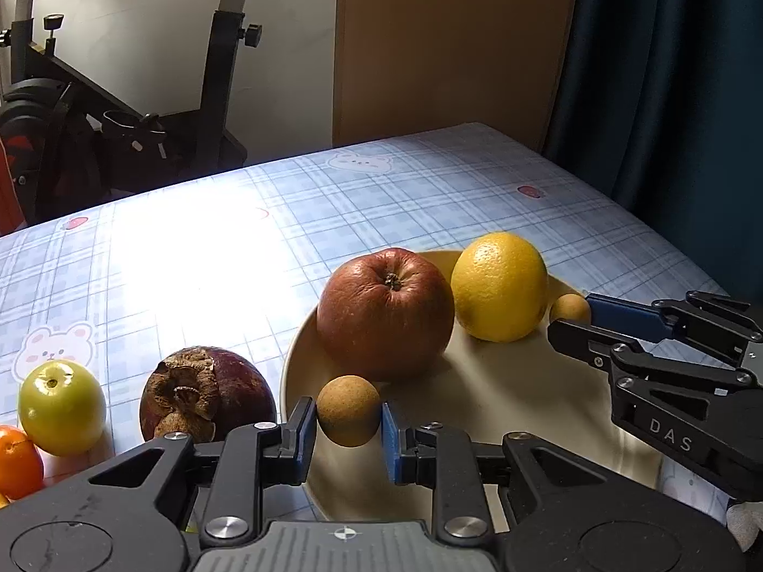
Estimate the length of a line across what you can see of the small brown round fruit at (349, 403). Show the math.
Real size: about 2.7 cm
Endpoints: (349, 375), (349, 447)
Size in the image = 447 - 375 = 72 px
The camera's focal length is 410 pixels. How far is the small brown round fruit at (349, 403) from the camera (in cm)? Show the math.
Distance from the camera = focal length * real size / size in the image = 410 * 2.7 / 72 = 15.4 cm
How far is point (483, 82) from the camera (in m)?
0.469
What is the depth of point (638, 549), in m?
0.045
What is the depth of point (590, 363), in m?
0.165
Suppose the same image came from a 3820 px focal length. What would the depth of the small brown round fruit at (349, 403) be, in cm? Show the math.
Distance from the camera = focal length * real size / size in the image = 3820 * 2.7 / 72 = 143.2 cm
